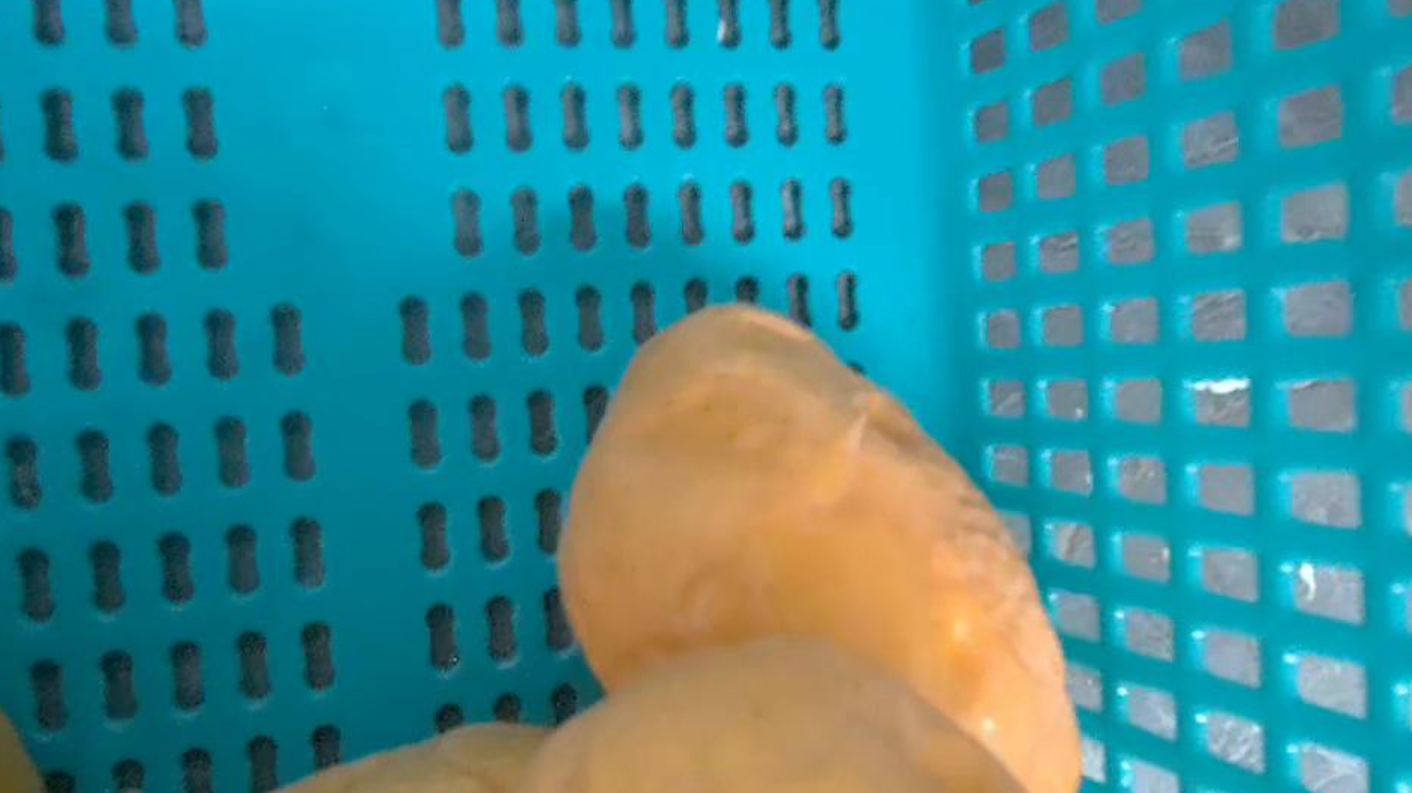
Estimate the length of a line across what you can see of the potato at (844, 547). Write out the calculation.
Real size ≈ 6.3 cm
Edges: (579, 470), (1041, 604)
Size in pixels = √((1041 - 579)² + (604 - 470)²) = 481 px
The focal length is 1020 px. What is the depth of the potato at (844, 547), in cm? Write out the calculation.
Distance = focal length · real size / size in pixels = 1020 · 6.3 / 481 = 13.4 cm
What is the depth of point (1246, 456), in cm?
12.9
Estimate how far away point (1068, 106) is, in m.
0.153
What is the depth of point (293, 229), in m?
0.152
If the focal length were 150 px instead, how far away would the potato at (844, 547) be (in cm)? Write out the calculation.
Distance = focal length · real size / size in pixels = 150 · 6.3 / 481 = 2.0 cm
